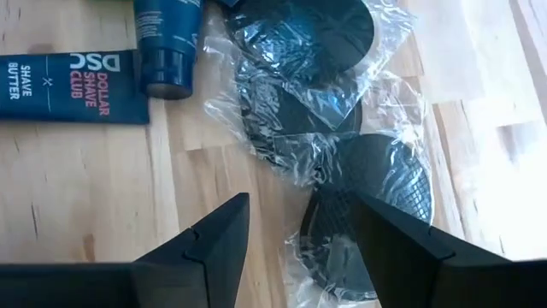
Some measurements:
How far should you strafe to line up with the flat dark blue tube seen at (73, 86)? From here, 11.6 cm left.
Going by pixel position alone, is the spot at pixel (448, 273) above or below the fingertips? In the frame, the spot at pixel (448, 273) is below the fingertips.
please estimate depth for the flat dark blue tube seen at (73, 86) About 14.0 cm from the camera.
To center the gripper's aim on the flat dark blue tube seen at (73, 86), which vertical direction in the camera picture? Up, toward the flat dark blue tube seen at (73, 86).
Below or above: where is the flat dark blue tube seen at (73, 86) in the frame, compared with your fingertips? The flat dark blue tube seen at (73, 86) appears above the fingertips in the frame.
